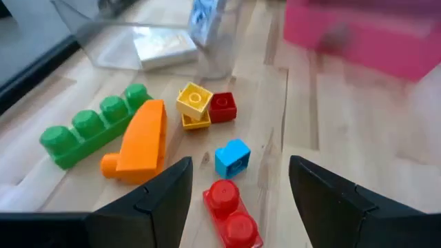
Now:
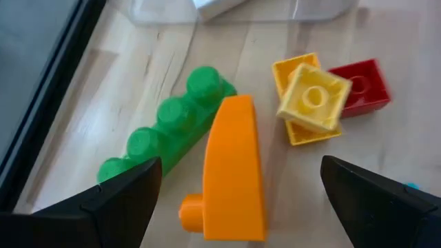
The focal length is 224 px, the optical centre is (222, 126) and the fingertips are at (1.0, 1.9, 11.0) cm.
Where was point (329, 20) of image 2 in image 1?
[215, 79]
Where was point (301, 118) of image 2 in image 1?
[186, 105]
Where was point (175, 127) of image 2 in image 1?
[112, 110]
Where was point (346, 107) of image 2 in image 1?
[215, 110]
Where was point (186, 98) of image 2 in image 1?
[122, 97]
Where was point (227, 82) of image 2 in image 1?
[150, 96]
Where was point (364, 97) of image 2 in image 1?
[225, 107]
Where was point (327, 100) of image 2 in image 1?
[201, 100]
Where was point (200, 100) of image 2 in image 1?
[131, 102]
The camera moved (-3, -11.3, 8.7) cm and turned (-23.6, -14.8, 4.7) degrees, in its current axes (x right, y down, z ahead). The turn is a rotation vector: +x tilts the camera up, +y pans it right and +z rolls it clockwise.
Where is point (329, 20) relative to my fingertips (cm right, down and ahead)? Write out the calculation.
In image 1: (215, 79)
Lens distortion: small
Corrected for the turn = (215, 79) rotated by (23.6, 14.8, -4.7) degrees = (270, -39)
Parallax in x = 270 - 329 = -59 px
Pixels from centre = 270 - 222 = 48 px
Depth = (focal length * move right - pixels from centre * move ahead) / parallax = (224 * (-3) - 48 * 8.7) / (-59) = (-672 - 417.6) / (-59) = -1089.6 / (-59) = 18.5 cm
Right of the camera ≈ 8.9 cm
Down from the camera ≈ -8.9 cm
From the fingertips = (right, down, depth) - fingertips = (8.9, -8.9, 18.5) - (1.0, 1.9, 11.0) = (7.9, -10.8, 7.5) cm
If I closed now, would that point be between the fingertips? no
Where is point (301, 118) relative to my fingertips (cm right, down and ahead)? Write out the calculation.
In image 1: (186, 105)
Lens distortion: small
Corrected for the turn = (186, 105) rotated by (23.6, 14.8, -4.7) degrees = (238, 3)
Parallax in y = 3 - 118 = -115 px
Pixels from centre = 3 - 126 = -123 px
Depth = (focal length * move down - pixels from centre * move ahead) / parallax = (224 * (-11.3) - (-123) * 8.7) / (-115) = (-2531.2 - (-1070.1)) / (-115) = -1461.1 / (-115) = 12.7 cm
Right of the camera = (x - centre x) * depth / focal length = (301 - 222) * 12.7 / 224 = 4.5 cm
Down from the camera = (y - centre y) * depth / focal length = (118 - 126) * 12.7 / 224 = -0.5 cm
From the fingertips = (right, down, depth) - fingertips = (4.5, -0.5, 12.7) - (1.0, 1.9, 11.0) = (3.5, -2.4, 1.7) cm
If I closed now, would that point be between the fingertips? no
